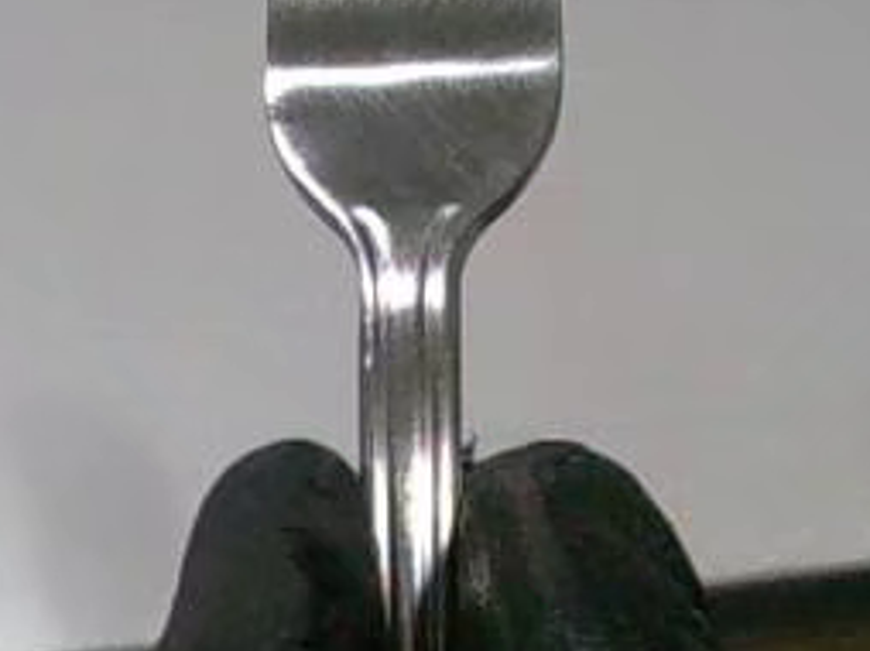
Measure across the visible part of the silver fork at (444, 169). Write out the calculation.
True size: about 2.0 cm
Endpoints: (286, 169), (536, 169)
Size in the image = 536 - 286 = 250 px
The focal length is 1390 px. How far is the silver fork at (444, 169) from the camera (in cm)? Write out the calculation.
Depth = focal length * true size / size in the image = 1390 * 2.0 / 250 = 11.1 cm
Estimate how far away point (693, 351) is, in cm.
25.5
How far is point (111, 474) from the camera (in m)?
0.243
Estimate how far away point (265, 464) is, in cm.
9.3
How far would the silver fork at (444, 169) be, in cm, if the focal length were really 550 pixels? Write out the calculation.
Depth = focal length * true size / size in the image = 550 * 2.0 / 250 = 4.4 cm
